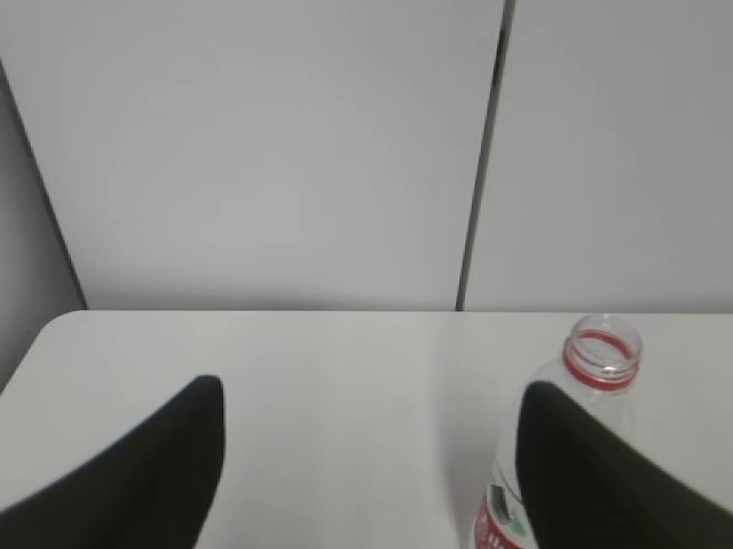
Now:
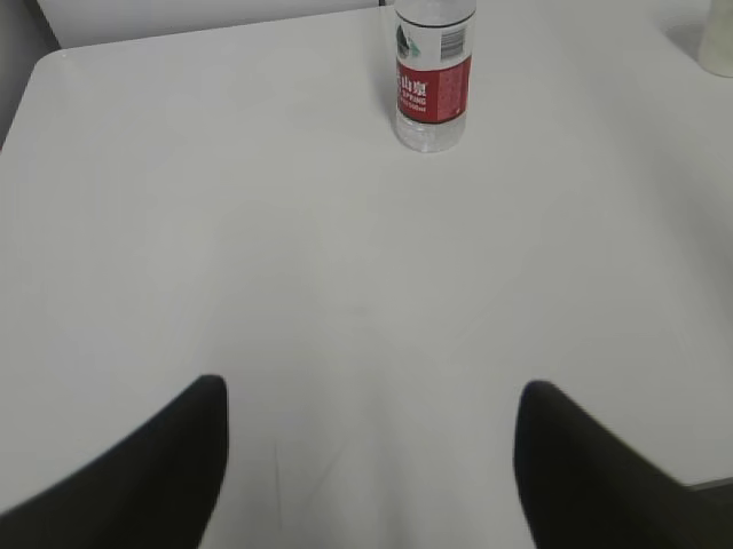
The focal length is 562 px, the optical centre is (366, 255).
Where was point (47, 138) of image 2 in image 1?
[21, 467]
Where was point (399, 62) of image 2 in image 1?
[489, 512]
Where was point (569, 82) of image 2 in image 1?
hidden
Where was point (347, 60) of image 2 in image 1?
[412, 401]
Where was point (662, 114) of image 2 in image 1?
out of view
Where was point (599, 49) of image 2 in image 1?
out of view
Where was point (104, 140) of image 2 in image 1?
hidden
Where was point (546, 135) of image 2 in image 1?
out of view
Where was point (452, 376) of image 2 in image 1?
out of view
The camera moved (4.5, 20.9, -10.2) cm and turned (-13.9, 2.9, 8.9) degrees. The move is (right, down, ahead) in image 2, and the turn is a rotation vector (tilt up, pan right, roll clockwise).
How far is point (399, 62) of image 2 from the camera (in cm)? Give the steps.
Same point in image 1: (489, 512)
Lens distortion: small
Corrected for the turn = (489, 512) rotated by (13.9, -2.9, -8.9) degrees = (477, 342)
Parallax in y = 342 - 62 = 280 px
Pixels from centre = 342 - 255 = 87 px
Depth = (focal length · move down - pixels from centre · move ahead) / parallax = (562 · 20.9 - 87 · (-10.2)) / 280 = (11745.8 - (-887.4)) / 280 = 12633.2 / 280 = 45.1 cm
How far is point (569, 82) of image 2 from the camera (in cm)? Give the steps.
Same point in image 1: hidden, so can't triangulate
Depth ≈ 54.4 cm
